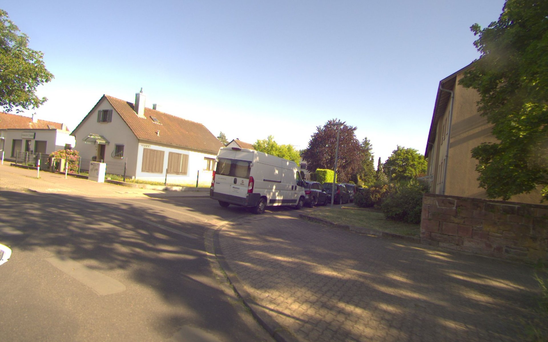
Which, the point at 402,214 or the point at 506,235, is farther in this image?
the point at 402,214

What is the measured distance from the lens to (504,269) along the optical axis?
6.26 meters

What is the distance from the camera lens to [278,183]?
12288 mm

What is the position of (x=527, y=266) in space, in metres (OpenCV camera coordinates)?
(5.90, 1.99, 6.59)

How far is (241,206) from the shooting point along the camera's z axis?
11112 mm

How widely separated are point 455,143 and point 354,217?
7306 millimetres

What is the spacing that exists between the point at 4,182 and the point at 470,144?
22.1 metres

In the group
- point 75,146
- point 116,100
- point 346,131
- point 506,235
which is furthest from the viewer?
point 346,131

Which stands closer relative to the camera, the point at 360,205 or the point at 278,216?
the point at 278,216

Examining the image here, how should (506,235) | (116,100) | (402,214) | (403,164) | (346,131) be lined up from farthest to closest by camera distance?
(403,164) > (346,131) > (116,100) > (402,214) > (506,235)

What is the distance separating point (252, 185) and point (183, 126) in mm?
18544

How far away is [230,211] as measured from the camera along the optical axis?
11.3m

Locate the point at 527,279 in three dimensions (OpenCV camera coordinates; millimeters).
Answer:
(5086, 1953, 5667)

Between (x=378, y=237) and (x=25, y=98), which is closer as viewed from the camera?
(x=378, y=237)

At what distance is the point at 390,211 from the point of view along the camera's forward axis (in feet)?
34.4

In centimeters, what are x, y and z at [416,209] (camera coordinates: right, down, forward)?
(508, 105, 1014)

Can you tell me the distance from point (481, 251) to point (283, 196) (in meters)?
7.56

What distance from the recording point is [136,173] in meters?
20.0

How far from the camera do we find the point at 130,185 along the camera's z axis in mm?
15247

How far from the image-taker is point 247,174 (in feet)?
35.7

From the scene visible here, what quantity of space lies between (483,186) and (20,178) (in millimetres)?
21475

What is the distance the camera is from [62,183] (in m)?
14.4

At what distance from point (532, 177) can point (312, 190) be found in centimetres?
1050
